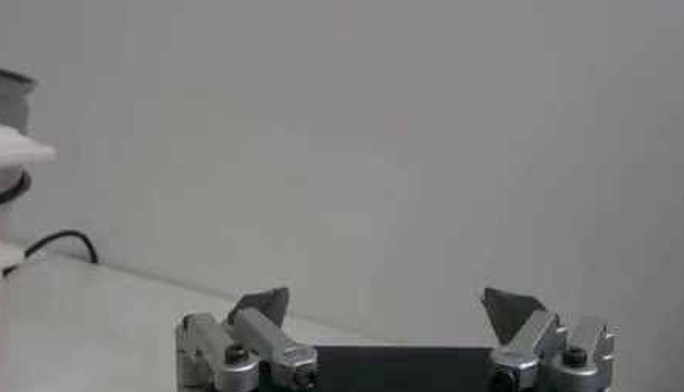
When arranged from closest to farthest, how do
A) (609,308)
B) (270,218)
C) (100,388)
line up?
1. (100,388)
2. (609,308)
3. (270,218)

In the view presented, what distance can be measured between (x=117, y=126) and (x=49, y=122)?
0.09m

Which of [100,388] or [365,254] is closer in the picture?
[100,388]

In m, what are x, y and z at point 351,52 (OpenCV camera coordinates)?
(0.010, -0.150, 0.526)

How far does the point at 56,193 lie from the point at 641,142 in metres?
0.66

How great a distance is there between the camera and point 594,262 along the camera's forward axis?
1.627ft

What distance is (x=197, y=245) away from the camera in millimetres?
600

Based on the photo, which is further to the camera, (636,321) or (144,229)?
(144,229)

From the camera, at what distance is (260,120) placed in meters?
0.56

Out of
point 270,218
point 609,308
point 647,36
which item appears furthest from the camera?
point 270,218

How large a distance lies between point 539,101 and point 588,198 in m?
0.11

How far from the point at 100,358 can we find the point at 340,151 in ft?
0.96

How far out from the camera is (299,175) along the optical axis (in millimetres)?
558

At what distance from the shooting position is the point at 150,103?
59.0 centimetres

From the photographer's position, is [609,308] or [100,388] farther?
[609,308]

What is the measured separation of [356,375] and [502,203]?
0.39m

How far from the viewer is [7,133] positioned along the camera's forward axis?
0.936 ft

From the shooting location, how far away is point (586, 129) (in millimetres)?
478

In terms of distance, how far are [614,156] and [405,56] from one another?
0.739 ft

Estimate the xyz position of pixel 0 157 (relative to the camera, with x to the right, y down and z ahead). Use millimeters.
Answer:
(-171, -19, 262)

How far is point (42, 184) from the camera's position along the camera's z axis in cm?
63.9

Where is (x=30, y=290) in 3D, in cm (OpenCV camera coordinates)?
(-31.8, 9.6, 53.6)

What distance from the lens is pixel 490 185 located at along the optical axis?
51.0 centimetres
